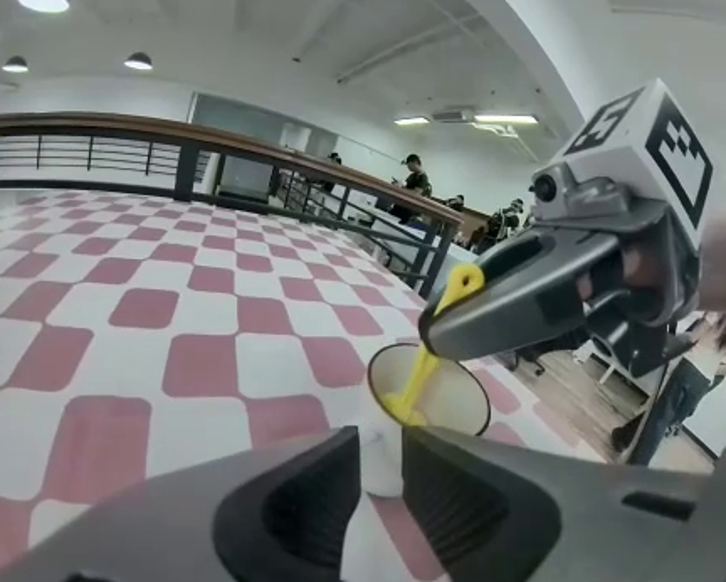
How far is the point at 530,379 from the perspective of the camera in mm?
1954

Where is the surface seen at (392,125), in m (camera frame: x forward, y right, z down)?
(5.643, 0.683, -4.098)

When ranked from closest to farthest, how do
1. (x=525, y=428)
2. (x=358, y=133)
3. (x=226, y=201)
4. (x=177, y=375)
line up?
(x=177, y=375) → (x=525, y=428) → (x=226, y=201) → (x=358, y=133)

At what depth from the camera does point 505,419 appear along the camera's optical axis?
10.31 inches

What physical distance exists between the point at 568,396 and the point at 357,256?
2.517m

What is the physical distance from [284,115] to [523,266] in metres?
6.338

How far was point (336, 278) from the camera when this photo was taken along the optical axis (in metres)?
0.510

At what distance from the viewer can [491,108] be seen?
3.773 metres

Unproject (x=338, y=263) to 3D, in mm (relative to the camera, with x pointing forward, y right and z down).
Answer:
(604, -59, -67)

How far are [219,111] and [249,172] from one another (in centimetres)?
144.9

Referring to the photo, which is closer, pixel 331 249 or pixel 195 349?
pixel 195 349

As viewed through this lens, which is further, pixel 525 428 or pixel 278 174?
pixel 278 174

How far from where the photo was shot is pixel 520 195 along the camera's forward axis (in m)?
4.047

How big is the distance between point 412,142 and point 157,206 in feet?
21.855

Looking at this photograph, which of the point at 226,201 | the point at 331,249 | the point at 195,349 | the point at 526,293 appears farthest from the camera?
the point at 226,201

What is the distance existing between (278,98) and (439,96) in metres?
3.294

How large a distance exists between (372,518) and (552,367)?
10.235ft

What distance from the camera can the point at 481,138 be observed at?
180.63 inches

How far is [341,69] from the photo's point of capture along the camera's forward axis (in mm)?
4519

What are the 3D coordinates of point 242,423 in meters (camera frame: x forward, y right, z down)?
(0.168, -0.091, 0.098)

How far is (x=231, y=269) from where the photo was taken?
387mm

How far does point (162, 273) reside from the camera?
306mm
